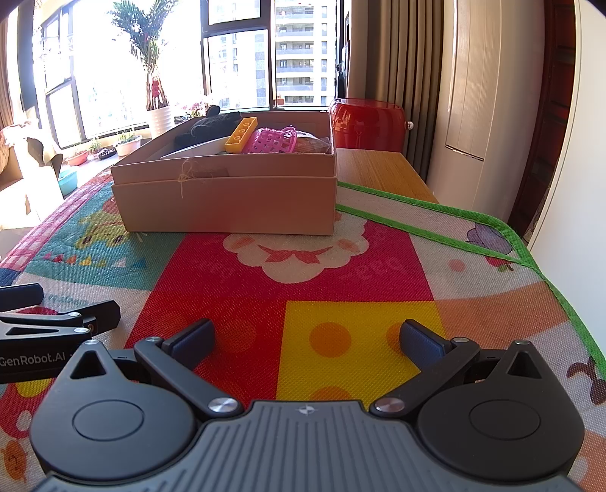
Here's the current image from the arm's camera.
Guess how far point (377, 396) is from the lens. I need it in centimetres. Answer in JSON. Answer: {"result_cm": 12.0}
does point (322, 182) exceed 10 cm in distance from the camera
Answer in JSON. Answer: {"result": true}
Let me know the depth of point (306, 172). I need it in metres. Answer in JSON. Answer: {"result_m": 0.193}
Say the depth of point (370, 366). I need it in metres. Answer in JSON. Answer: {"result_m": 0.134}
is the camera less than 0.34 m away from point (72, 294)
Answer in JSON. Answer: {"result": true}
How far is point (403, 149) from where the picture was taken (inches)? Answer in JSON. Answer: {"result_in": 32.8}
